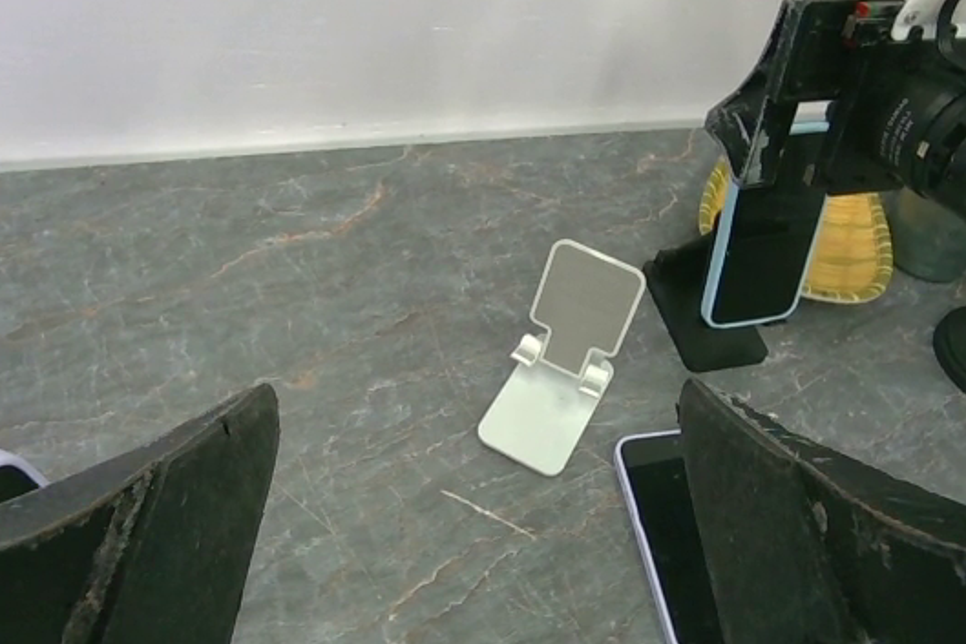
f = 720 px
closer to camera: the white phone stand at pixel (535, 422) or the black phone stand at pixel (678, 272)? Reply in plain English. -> The white phone stand sits closer.
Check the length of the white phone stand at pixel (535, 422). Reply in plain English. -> Maybe 152 millimeters.
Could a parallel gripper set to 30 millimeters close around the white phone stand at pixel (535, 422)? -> nope
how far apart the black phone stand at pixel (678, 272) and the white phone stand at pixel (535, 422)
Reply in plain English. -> 196 millimeters
